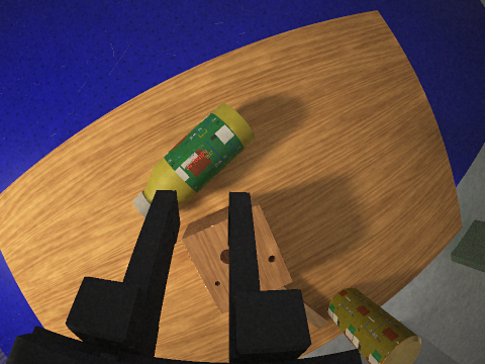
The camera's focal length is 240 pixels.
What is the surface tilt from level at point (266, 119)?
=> roughly 0 degrees
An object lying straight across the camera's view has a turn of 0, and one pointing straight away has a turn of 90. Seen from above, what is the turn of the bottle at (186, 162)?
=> roughly 43 degrees
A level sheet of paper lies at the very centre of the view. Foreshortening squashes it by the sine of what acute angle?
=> roughly 83 degrees
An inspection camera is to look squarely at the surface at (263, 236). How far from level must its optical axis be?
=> roughly 90 degrees
